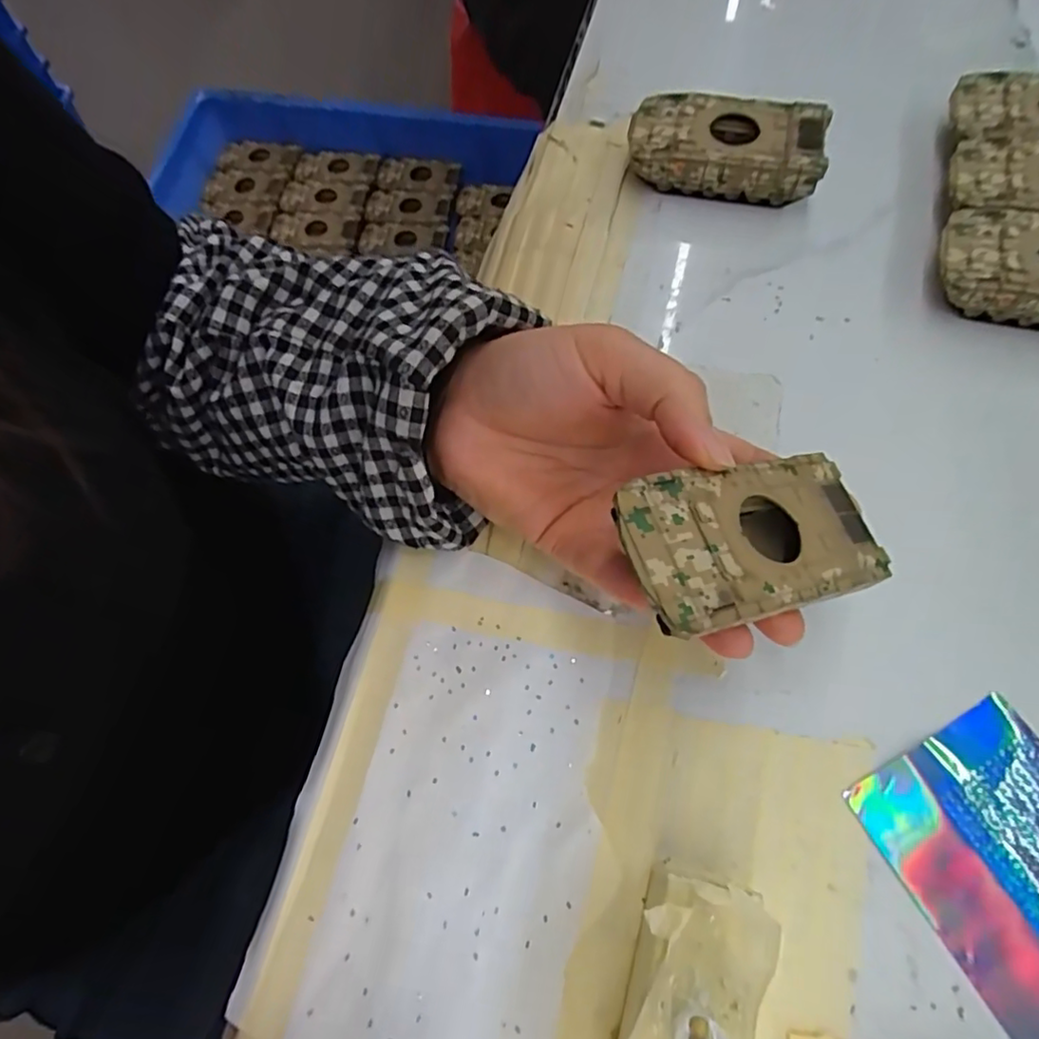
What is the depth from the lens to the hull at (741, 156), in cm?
32.7
